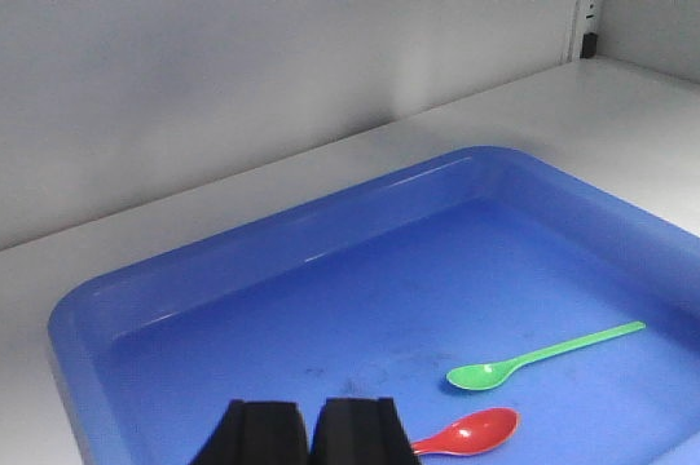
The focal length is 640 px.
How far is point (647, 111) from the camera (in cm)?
55.3
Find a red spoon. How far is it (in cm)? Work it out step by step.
Location: (480, 432)
Edges: (461, 418), (473, 454)
Span in pixels = √((473 - 461)² + (454 - 418)²) = 38 px
Actual span ≈ 1.6 cm
Distance = focal length × actual span / span in pixels = 640 × 1.6 / 38 = 26.9 cm
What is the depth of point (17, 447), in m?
0.31
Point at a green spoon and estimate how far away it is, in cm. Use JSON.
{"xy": [478, 375], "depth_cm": 30.8}
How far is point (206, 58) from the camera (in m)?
0.48
